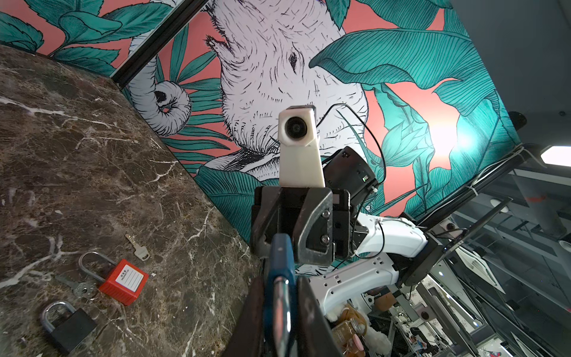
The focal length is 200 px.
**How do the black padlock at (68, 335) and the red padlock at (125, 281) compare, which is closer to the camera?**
the black padlock

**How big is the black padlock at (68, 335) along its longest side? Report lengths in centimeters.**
5.1 centimeters

